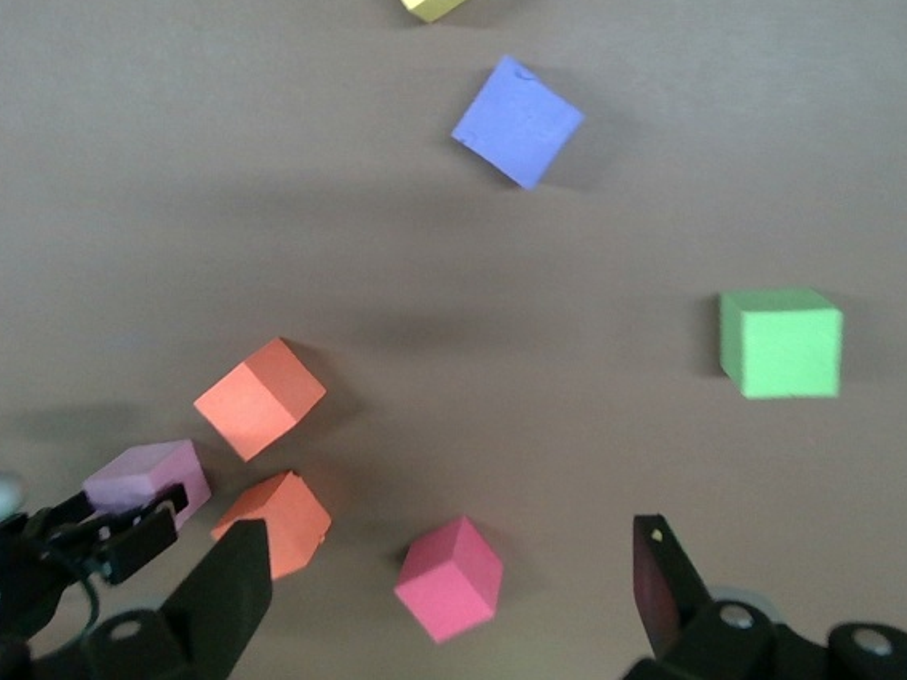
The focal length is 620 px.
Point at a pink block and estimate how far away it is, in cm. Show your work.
Pixel: (450, 575)
Opposite edges: (421, 536), (479, 623)
Apparent size = √((479 - 421)² + (623 - 536)²) = 105 px
Physical size ≈ 8.5 cm
Distance = focal length · physical size / apparent size = 620 · 8.5 / 105 = 50.2 cm
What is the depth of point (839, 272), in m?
0.44
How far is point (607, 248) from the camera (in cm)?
45.6
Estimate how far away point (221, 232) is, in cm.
49.4
